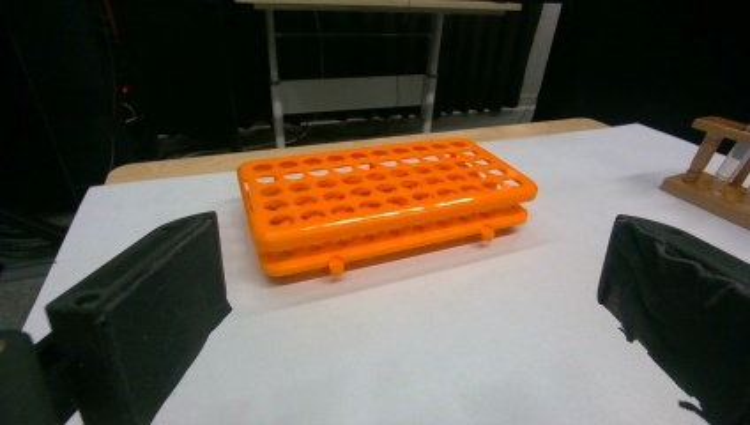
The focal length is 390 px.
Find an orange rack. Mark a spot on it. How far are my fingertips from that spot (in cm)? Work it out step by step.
Where the fingertips would meet: at (407, 238), depth ~ 11.4 cm
Orange rack: at (384, 200), depth ~ 30.6 cm
Ahead = object depth - fingertip depth = 30.6 - 11.4 = 19.2 cm
Right of the fingertips ~ -0.2 cm
Down from the fingertips ~ -1.7 cm
Straight-line distance = sqrt(ahead**2 + right**2 + down**2) = sqrt(19.2**2 + (-0.2)**2 + (-1.7)**2) = 19.3 cm
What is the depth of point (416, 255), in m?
0.322
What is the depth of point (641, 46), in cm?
117.1
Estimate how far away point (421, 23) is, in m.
2.058
